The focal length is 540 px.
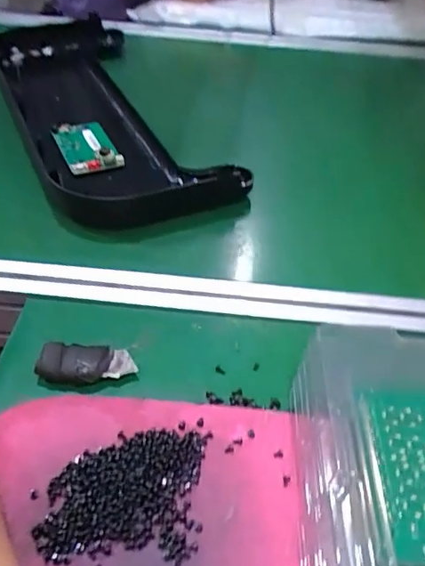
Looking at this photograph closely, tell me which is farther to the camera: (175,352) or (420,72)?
(420,72)

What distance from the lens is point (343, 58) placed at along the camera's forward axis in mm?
911

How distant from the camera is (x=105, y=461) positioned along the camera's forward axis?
352 mm

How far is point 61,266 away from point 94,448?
199 mm

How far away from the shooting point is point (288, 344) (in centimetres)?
44.2

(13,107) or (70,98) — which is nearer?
(13,107)

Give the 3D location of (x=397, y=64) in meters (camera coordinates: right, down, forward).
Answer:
(0.302, -0.355, 0.895)

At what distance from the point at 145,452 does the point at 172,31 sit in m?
0.88

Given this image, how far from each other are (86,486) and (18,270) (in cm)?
24.0

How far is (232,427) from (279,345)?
9.2cm

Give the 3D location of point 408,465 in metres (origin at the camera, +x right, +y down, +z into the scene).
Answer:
(0.113, 0.105, 0.309)

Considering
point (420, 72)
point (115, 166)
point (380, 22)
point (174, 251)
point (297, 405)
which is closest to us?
point (297, 405)

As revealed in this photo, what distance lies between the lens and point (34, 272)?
1.650 feet

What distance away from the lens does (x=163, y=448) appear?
1.180 feet

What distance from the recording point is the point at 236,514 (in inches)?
13.29

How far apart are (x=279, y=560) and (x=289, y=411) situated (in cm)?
10.7

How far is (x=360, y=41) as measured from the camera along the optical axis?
3.234 ft

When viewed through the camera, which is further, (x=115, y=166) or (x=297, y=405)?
(x=115, y=166)

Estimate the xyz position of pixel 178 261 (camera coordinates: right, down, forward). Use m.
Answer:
(-0.034, -0.021, 0.533)

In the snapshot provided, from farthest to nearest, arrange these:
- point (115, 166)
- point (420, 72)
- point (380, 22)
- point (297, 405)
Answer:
point (380, 22), point (420, 72), point (115, 166), point (297, 405)

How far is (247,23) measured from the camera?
40.11 inches

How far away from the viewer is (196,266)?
0.54 m

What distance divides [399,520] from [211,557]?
112 mm
